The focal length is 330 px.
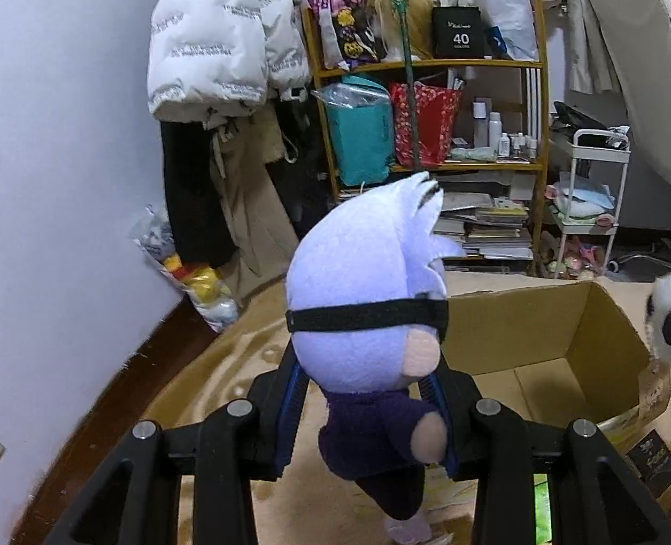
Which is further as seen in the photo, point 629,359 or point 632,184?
point 632,184

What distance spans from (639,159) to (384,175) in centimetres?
112.7

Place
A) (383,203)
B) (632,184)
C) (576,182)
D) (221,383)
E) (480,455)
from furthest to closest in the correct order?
1. (632,184)
2. (576,182)
3. (221,383)
4. (383,203)
5. (480,455)

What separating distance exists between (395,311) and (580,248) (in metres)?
1.35

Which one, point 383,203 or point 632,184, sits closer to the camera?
point 383,203

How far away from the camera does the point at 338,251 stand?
90 mm

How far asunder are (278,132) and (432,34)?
571 millimetres

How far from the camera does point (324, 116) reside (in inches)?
36.49

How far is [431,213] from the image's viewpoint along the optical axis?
0.289 ft

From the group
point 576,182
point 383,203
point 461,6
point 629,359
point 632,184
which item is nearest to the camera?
point 383,203

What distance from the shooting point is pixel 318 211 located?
1.15m

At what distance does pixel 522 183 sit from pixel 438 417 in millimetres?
1116

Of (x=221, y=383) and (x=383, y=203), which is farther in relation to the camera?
(x=221, y=383)

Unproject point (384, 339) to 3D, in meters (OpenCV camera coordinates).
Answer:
(0.012, 0.017, 0.084)

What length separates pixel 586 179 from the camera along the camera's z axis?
84.4 centimetres

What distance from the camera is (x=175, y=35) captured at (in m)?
0.52

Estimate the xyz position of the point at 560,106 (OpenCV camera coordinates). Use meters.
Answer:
(0.664, -0.496, 0.726)

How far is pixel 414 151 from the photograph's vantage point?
86.5cm

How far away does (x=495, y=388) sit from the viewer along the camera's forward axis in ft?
0.99

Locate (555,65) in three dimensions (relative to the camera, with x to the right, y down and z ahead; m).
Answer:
(0.797, -0.766, 0.836)

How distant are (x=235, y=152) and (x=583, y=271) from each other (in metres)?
1.21

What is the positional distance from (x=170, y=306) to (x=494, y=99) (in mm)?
1438

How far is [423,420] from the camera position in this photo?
2.94 inches
